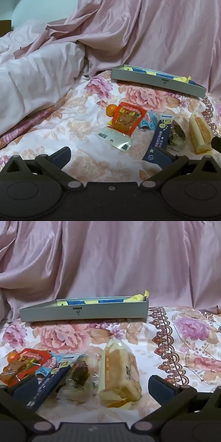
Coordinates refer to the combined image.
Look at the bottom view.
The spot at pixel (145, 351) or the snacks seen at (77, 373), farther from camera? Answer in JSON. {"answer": "spot at pixel (145, 351)"}
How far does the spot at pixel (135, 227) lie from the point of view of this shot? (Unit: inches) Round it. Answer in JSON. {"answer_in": 23}
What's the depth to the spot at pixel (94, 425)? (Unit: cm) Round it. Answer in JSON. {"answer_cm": 6}
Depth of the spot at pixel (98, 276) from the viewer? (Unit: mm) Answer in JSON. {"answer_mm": 701}
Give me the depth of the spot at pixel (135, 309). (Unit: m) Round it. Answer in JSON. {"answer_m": 0.38}
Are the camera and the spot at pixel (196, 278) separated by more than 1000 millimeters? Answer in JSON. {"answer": false}
